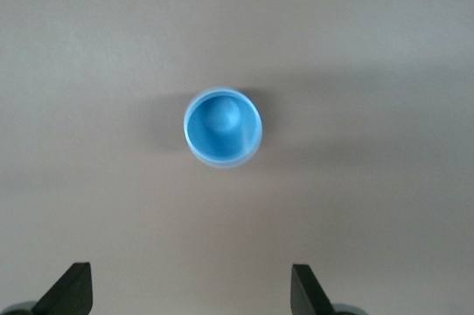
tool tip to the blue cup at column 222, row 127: 29.2 cm
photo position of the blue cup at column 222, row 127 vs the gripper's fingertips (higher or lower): higher
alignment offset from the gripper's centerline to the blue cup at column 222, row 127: 2.3 cm to the right and 7.5 cm up
